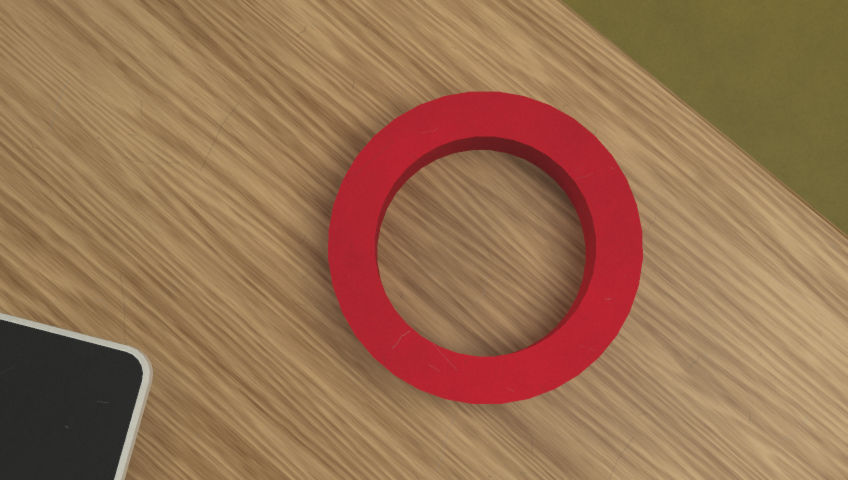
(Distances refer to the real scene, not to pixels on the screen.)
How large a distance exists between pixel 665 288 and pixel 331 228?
0.405 feet

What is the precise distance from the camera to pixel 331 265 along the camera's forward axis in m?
0.373

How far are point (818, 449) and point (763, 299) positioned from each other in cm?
5.6

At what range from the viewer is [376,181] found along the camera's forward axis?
377mm

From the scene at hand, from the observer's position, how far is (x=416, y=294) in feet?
1.300

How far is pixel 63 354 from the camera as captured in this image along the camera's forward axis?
385 mm

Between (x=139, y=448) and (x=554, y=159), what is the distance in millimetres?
179

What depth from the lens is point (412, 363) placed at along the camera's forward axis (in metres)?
0.370

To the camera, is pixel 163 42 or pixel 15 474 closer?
pixel 15 474

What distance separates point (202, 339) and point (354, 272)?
0.213ft

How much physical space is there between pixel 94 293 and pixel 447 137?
0.140 meters

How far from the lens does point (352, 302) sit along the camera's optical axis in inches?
14.64

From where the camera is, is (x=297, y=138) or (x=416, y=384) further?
(x=297, y=138)

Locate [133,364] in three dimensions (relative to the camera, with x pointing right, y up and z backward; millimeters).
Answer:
(-102, -44, -385)

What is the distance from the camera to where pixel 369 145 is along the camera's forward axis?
0.378 metres

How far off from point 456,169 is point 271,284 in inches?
3.13

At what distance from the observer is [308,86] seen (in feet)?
1.329

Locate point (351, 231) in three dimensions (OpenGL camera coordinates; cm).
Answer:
(-2.5, 0.3, -37.5)

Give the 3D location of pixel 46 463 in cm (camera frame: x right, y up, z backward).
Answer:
(-13.1, -7.8, -38.1)

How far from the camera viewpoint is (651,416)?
15.42 inches

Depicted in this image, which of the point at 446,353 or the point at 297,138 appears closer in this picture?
the point at 446,353
